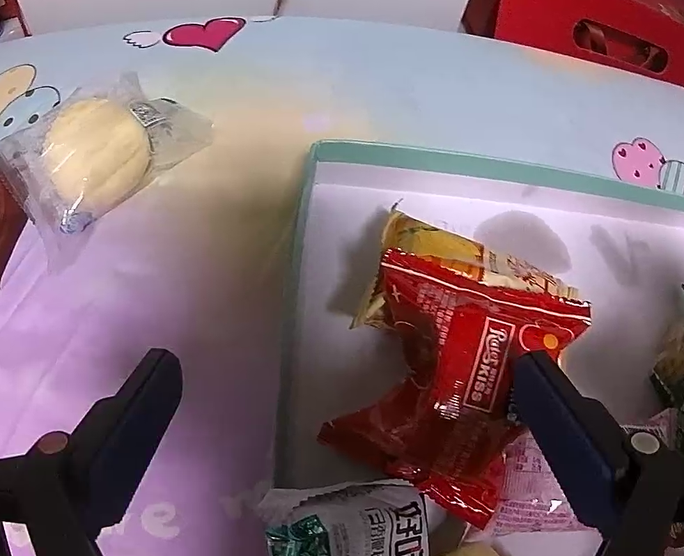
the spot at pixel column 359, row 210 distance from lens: 8 in
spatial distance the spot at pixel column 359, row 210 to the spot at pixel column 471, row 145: 3 in
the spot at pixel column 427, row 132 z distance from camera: 9 in
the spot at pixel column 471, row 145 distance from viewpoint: 9 in
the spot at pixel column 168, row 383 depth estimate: 4 in
